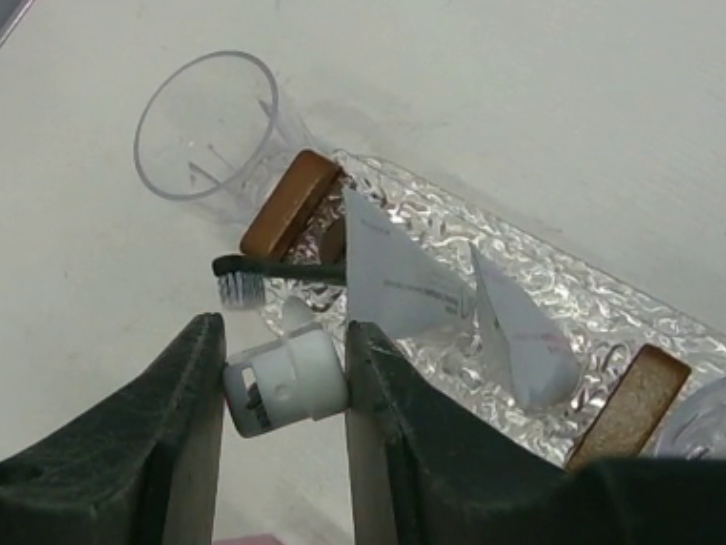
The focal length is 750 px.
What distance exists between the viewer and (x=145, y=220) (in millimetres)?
471

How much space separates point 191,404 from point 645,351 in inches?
9.11

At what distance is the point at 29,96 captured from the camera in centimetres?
52.9

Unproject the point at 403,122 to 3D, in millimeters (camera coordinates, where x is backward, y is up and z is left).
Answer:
(-434, 86, -23)

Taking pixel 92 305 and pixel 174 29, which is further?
pixel 174 29

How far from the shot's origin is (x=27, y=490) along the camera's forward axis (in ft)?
0.219

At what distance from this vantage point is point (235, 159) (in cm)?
43.8

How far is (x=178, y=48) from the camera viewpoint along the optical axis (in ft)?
1.632

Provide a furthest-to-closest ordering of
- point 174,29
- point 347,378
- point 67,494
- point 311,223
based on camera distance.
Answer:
1. point 174,29
2. point 311,223
3. point 347,378
4. point 67,494

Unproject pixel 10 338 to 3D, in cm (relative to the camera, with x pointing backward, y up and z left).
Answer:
(-48.0, -4.4, 23.4)

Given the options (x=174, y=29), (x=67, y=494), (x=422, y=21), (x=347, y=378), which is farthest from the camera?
(x=174, y=29)

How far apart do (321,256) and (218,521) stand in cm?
16.3

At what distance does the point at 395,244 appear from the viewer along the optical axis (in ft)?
0.836

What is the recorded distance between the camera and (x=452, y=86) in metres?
0.430

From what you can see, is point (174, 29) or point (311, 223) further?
point (174, 29)

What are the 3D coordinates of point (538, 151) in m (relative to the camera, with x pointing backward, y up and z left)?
(-0.406, 0.065, -0.093)

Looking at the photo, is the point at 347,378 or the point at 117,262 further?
the point at 117,262

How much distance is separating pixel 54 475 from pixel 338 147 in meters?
0.383

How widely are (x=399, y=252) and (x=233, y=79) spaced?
18.1cm

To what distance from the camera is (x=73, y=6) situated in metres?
0.539

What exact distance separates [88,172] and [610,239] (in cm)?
33.2

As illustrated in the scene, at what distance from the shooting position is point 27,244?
0.496 m

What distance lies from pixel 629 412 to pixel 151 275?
0.958 feet
